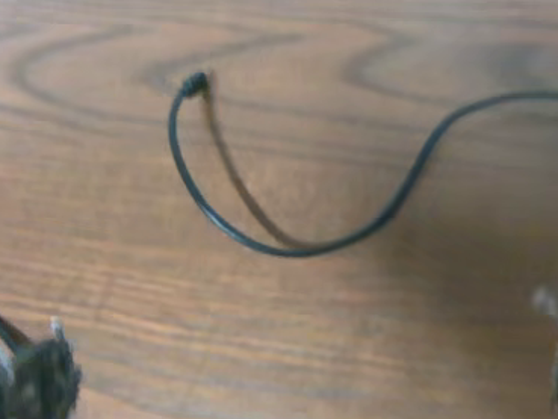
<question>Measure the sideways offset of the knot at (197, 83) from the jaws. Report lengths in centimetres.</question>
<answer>7.0 centimeters to the left.</answer>
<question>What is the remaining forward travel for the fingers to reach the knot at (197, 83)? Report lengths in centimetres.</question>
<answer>Roughly 24.9 centimeters.</answer>
